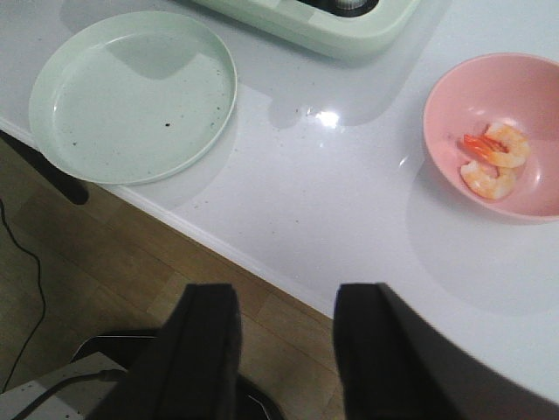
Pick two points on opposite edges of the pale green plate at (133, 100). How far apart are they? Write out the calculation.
Physical size: about 18.4 cm
Edge pixels: (31, 97), (235, 97)
Apparent size = 235 - 31 = 204 px
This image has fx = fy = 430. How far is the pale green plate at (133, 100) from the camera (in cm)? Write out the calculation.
Distance = focal length * physical size / apparent size = 430 * 18.4 / 204 = 38.8 cm
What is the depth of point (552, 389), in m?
0.288
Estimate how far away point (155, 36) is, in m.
0.427
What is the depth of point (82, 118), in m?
0.398
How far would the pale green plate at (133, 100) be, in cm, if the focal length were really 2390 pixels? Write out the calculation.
Distance = focal length * physical size / apparent size = 2390 * 18.4 / 204 = 215.6 cm
